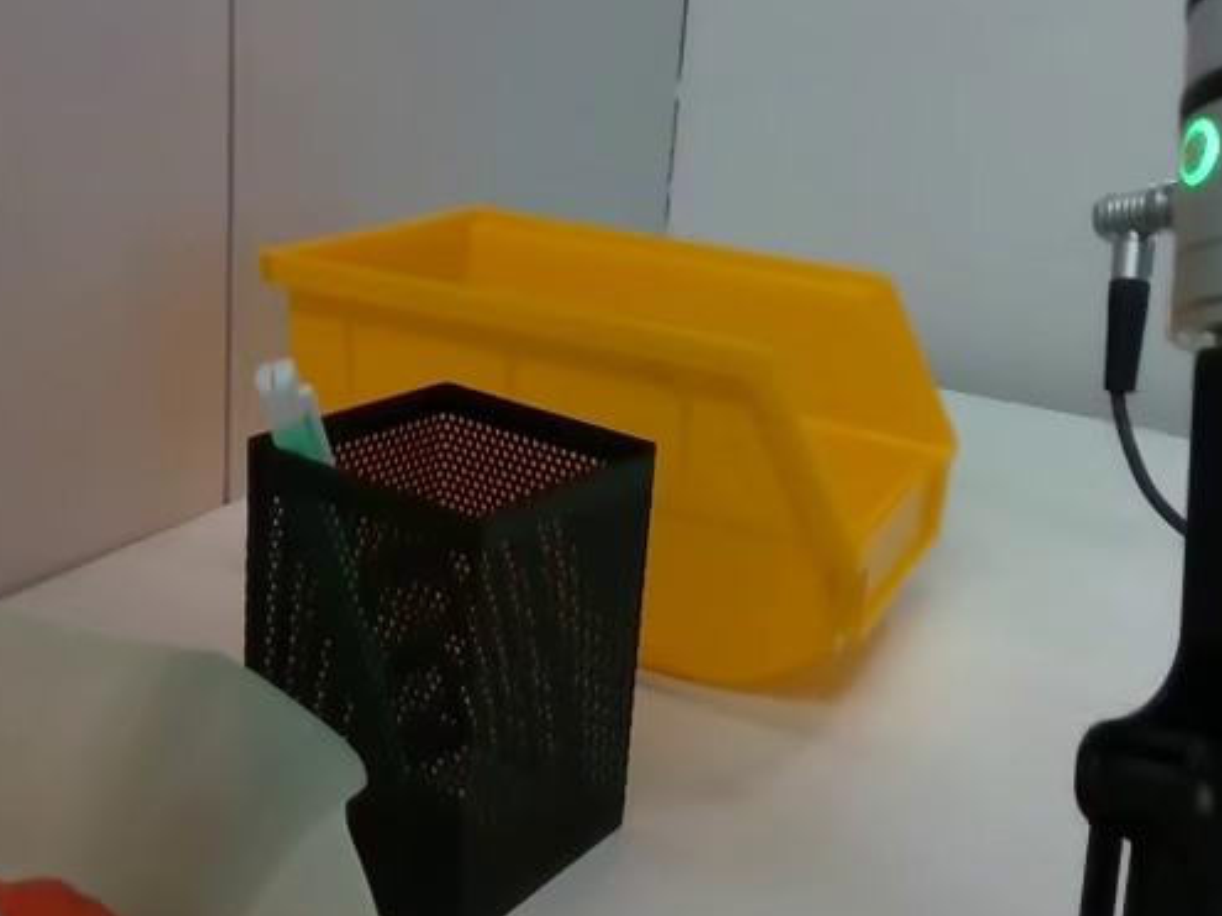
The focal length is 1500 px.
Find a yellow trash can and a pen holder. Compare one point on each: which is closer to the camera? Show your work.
Yellow trash can: at (773, 376), depth: about 44.6 cm
Pen holder: at (443, 596), depth: about 33.4 cm
Depths: 33.4 < 44.6
Answer: pen holder
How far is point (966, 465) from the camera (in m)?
0.746
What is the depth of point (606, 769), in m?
0.397
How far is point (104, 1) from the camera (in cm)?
50.5
